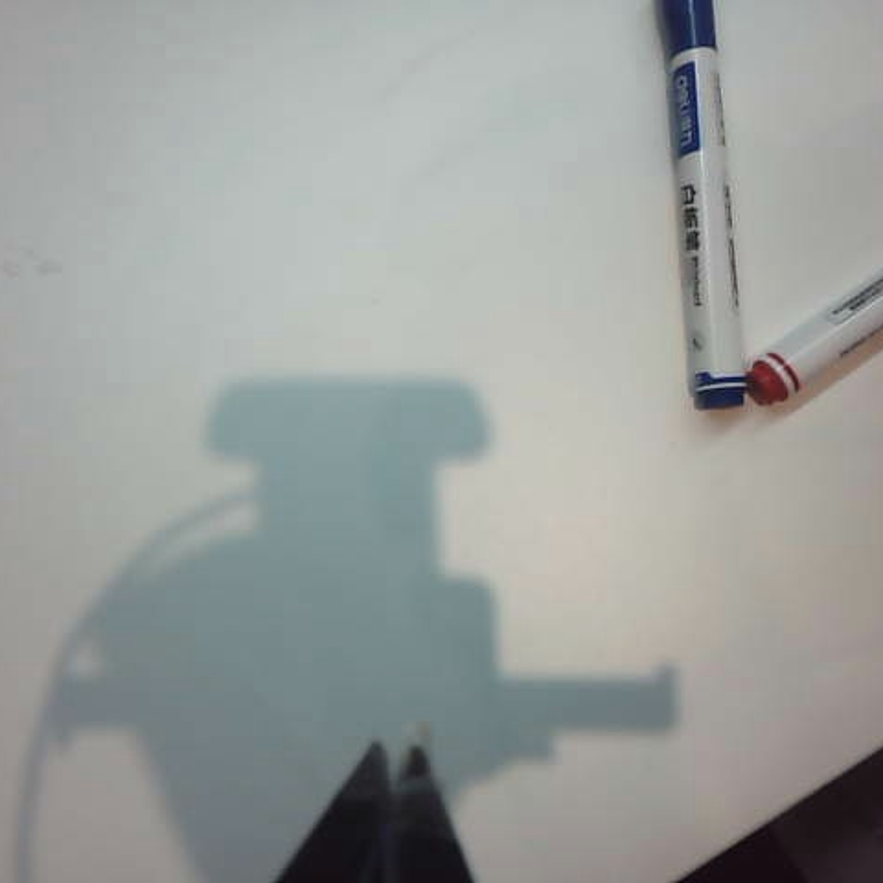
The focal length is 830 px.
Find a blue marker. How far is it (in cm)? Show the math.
Location: (699, 205)
Endpoints: (677, 206), (730, 201)
Apparent size = √((730 - 677)² + (206 - 201)²) = 53 px
True size ≈ 1.6 cm
Distance = focal length × true size / apparent size = 830 × 1.6 / 53 = 25.1 cm
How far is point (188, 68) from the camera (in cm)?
28.4
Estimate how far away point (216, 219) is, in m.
0.281
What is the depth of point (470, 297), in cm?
27.6
